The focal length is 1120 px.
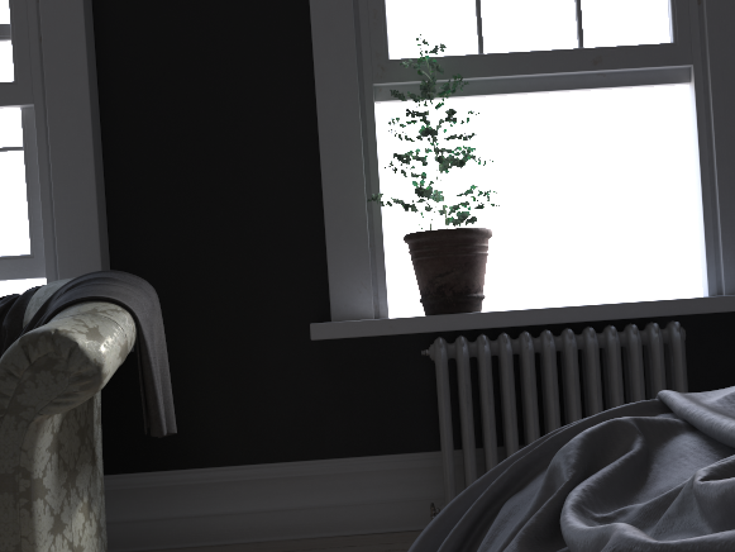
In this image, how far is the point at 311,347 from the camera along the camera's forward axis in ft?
15.9

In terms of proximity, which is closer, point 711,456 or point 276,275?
point 711,456

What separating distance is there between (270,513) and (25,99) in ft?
6.59

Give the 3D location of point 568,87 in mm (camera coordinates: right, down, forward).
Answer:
(862, -805, 4787)

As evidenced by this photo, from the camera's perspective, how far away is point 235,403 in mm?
4859

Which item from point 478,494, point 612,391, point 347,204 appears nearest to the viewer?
point 478,494

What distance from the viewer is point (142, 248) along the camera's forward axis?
193 inches

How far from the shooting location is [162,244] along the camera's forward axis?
4.90m

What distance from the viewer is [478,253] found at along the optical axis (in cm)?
455

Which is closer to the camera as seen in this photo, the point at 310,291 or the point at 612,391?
the point at 612,391

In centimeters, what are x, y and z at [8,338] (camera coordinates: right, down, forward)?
(-125, 22, 405)

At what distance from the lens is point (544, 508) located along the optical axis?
60.9 inches

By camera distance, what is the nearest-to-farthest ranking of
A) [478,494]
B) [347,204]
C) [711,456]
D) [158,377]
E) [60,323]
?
[711,456], [478,494], [60,323], [158,377], [347,204]

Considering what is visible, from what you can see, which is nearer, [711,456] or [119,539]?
[711,456]

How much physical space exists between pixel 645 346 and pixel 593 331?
268 mm

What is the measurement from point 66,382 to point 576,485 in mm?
1957

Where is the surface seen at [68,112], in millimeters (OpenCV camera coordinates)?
(-1228, -674, 4800)

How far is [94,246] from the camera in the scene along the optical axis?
4774mm

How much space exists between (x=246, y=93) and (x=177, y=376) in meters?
1.25

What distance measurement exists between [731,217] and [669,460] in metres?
3.16

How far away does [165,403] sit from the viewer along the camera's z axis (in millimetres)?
3854

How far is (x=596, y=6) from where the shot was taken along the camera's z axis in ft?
15.6

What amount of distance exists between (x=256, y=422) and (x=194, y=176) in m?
1.08
